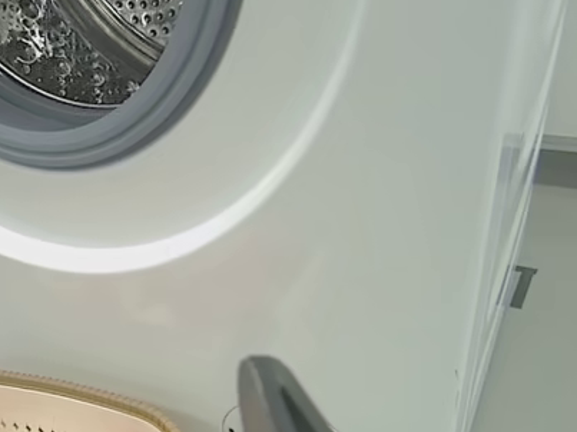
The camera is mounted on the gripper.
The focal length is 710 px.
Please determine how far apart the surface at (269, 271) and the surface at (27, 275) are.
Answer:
21cm
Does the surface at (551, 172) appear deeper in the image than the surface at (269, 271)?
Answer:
Yes
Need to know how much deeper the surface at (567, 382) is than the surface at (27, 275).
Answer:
19cm
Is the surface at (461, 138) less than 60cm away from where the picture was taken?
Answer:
Yes
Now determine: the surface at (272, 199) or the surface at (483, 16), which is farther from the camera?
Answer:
The surface at (272, 199)
